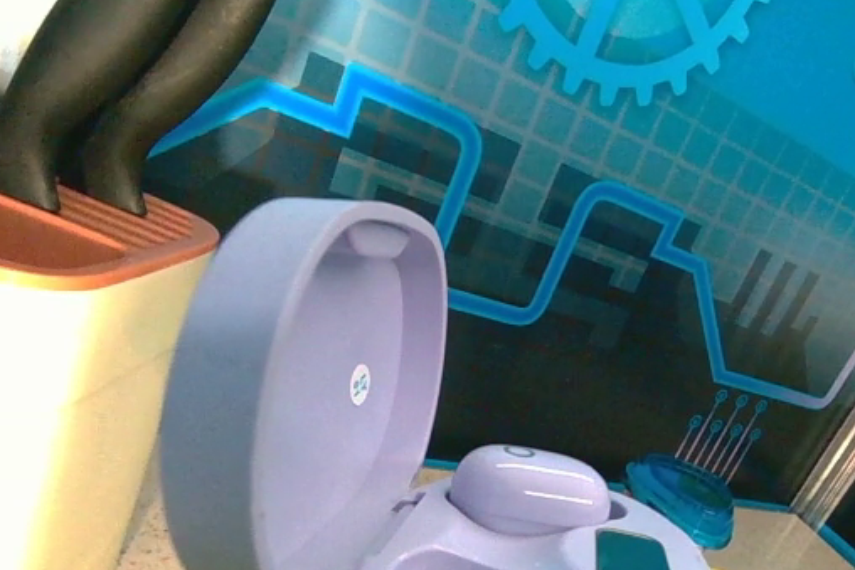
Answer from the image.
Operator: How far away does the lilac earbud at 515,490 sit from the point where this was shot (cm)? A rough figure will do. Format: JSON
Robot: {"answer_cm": 8}
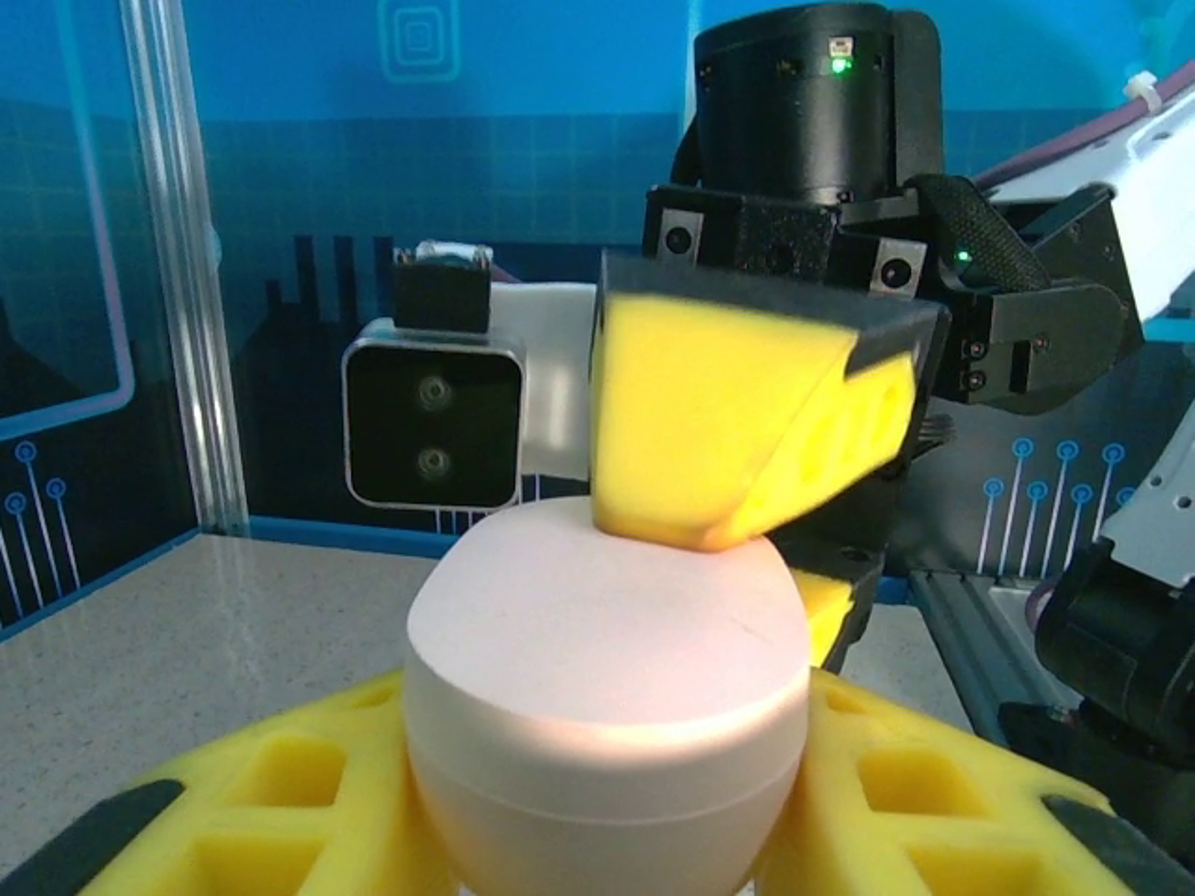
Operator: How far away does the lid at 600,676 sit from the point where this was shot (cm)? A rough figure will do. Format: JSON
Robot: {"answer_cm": 6}
